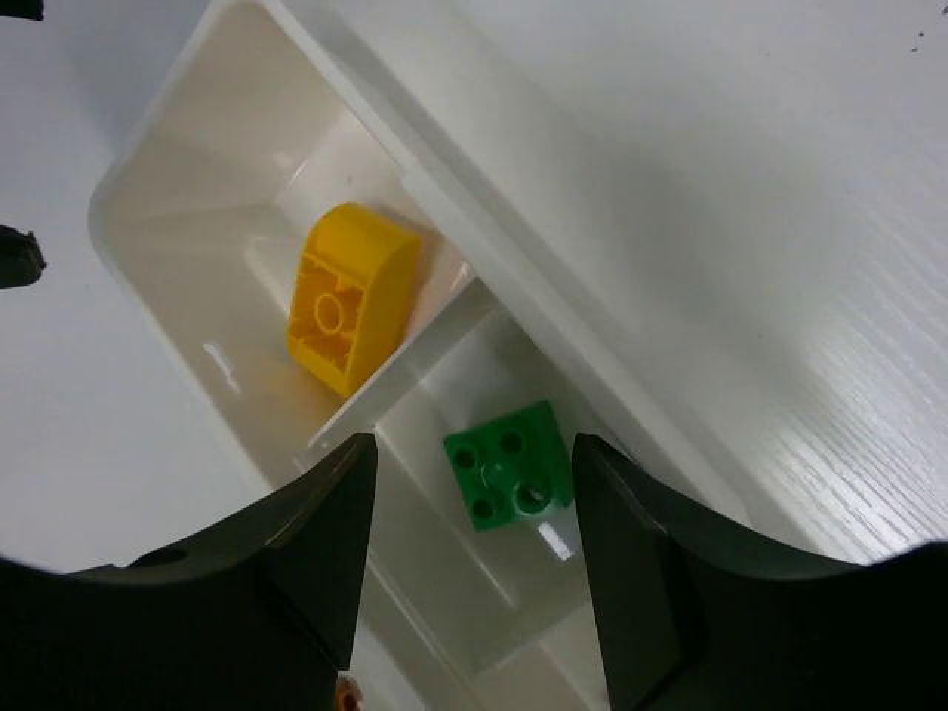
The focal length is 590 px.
(1) Which direction, left or right as seen in the image, should the green square brick at (x=508, y=459) be nudged to get it farther from the yellow lego at (x=350, y=307)?
Solution: right
(2) A vertical line sweeps across the photo from left to right. Which does it reach last, the yellow lego at (x=350, y=307) or the green square brick at (x=508, y=459)?
Solution: the green square brick
